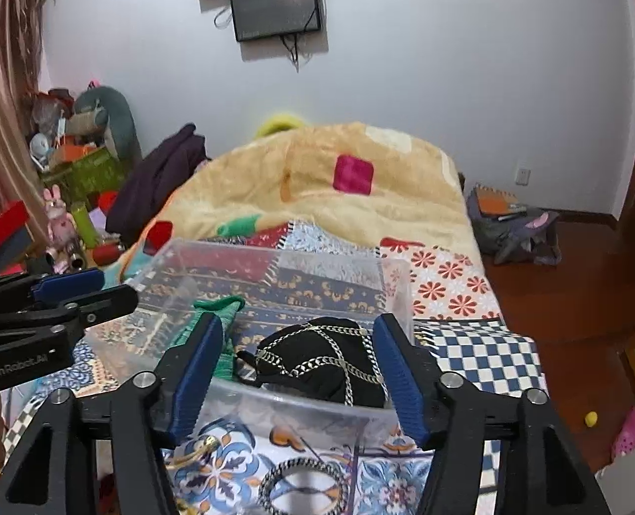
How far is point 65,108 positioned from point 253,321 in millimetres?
2011

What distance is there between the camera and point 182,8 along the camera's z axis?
3.408ft

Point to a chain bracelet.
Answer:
(299, 492)

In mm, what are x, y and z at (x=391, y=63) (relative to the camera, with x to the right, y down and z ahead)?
(348, -859, 1151)

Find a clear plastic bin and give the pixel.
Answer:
(397, 286)

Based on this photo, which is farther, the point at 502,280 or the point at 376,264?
the point at 502,280

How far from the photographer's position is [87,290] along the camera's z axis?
17.4cm

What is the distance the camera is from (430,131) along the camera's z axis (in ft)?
4.321

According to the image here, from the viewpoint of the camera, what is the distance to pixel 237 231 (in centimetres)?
54.8

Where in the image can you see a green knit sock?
(228, 323)

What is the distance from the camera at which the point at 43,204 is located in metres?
1.225

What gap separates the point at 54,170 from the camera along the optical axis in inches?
44.77

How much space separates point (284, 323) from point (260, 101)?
133.9 centimetres

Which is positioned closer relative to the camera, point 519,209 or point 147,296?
point 147,296

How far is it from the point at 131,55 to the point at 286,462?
1.898 m

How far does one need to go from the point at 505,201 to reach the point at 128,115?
2000 mm

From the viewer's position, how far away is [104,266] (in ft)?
2.606

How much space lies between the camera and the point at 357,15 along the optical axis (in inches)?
40.47

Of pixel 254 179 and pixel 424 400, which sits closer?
pixel 424 400

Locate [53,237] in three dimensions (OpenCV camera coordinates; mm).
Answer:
(-1000, -65, 852)

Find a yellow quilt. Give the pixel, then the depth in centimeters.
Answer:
(329, 184), 64.7 centimeters
